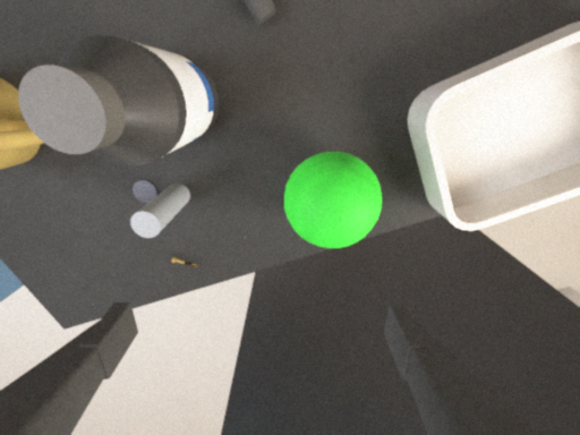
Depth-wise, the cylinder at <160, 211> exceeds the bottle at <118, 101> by 78 millimeters.
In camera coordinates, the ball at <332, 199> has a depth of 169 millimeters.
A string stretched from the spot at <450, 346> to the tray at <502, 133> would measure 438 millimeters.
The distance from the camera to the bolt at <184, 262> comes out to 260 millimeters.
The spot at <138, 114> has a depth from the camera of 121 millimeters.
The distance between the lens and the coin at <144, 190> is 235 millimeters.
